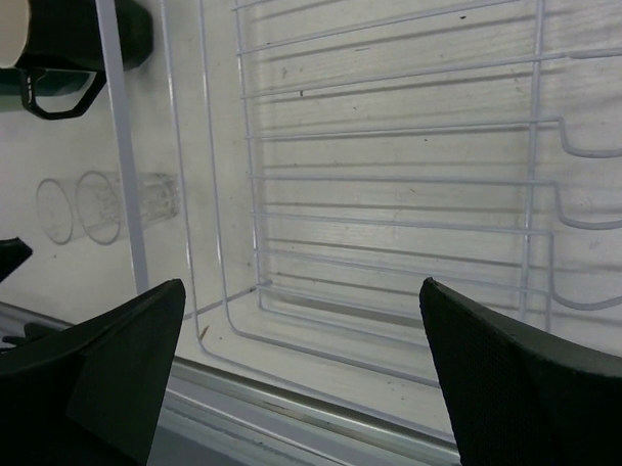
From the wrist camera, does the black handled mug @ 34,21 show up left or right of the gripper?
Left
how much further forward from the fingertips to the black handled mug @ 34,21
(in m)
Approximately 0.195 m
